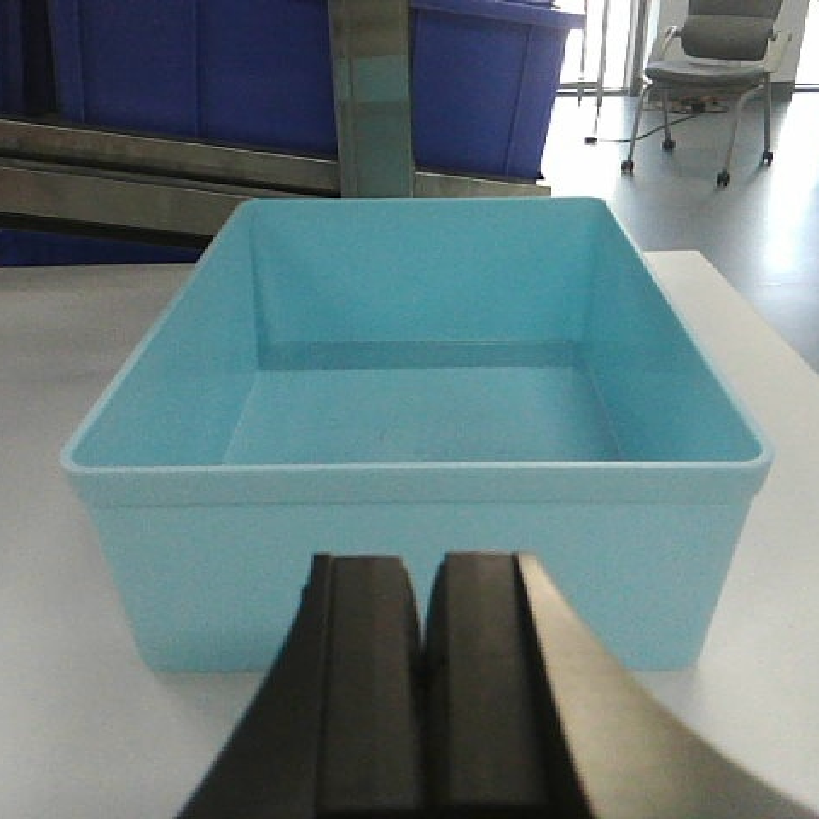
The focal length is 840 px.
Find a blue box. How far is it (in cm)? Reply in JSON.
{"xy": [417, 379], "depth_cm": 55.0}
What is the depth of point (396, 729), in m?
0.079
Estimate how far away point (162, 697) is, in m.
0.329
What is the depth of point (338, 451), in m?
0.481
